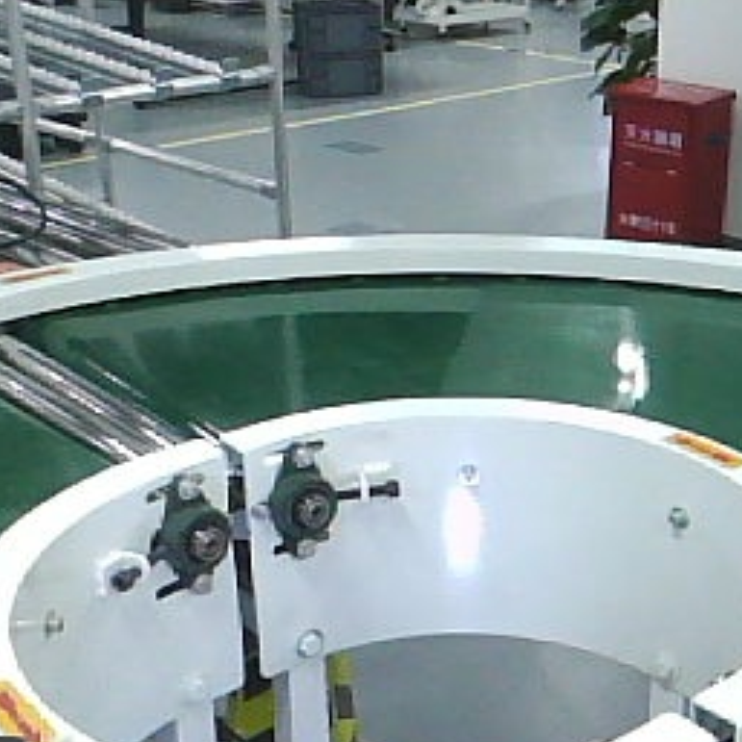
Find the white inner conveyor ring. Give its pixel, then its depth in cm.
(396, 630), 135.0 cm
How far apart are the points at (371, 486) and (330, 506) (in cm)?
4.3
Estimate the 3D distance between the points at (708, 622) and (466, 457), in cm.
26.3
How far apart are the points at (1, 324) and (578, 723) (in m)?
1.100
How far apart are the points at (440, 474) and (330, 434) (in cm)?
10.7
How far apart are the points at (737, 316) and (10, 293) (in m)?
0.835
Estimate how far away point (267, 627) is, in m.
1.282
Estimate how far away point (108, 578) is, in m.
1.115
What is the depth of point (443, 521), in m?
1.305
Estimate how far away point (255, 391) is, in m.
1.411
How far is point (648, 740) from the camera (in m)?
0.818
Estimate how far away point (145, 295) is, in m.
1.668
